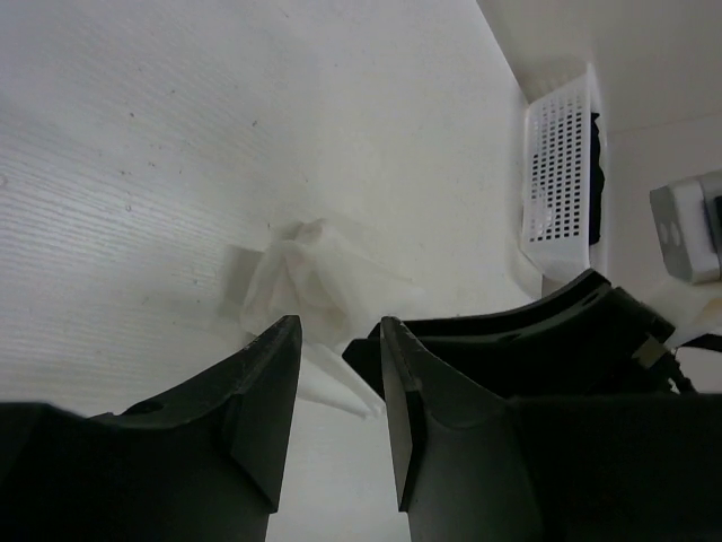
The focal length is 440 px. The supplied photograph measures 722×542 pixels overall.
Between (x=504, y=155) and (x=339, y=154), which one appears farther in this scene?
(x=504, y=155)

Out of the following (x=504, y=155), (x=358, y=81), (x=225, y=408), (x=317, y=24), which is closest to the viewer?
(x=225, y=408)

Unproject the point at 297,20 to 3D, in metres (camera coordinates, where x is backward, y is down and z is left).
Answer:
(-0.305, -0.179, 0.039)

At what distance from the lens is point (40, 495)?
0.115ft

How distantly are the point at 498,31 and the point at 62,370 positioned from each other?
2.330 ft

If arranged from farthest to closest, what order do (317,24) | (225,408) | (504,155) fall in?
(504,155) → (317,24) → (225,408)

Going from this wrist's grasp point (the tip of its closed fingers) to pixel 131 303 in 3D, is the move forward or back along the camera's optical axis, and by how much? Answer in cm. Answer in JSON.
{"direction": "forward", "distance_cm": 6.1}

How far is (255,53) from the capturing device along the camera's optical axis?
0.27 metres

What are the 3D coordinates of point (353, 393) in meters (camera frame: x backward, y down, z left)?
(-0.348, 0.092, -0.001)

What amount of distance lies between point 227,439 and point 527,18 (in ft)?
2.44

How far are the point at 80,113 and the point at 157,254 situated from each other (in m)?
0.07

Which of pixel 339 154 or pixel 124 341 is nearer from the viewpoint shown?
pixel 124 341

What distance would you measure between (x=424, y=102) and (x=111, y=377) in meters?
0.39

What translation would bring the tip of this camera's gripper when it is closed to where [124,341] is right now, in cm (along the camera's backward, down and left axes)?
(-5.8, 1.4, 10.4)

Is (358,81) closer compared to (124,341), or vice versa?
(124,341)

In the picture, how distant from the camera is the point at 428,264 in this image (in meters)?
0.46

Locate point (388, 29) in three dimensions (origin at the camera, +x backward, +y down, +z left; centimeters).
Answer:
(-40.2, -22.8, -3.3)

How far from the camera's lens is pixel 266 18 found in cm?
28.2

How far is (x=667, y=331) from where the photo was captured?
0.514 feet

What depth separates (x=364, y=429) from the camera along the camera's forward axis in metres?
0.36

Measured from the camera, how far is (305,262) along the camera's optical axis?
0.880 ft

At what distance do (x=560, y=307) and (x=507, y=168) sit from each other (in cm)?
51.9

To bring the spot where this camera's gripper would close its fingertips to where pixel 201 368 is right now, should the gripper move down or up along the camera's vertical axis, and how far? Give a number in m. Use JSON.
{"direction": "down", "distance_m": 0.034}

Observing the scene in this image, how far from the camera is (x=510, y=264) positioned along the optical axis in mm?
675

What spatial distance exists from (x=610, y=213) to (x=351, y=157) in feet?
2.33

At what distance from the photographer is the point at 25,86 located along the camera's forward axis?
177 millimetres

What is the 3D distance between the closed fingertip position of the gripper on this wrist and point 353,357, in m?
0.07
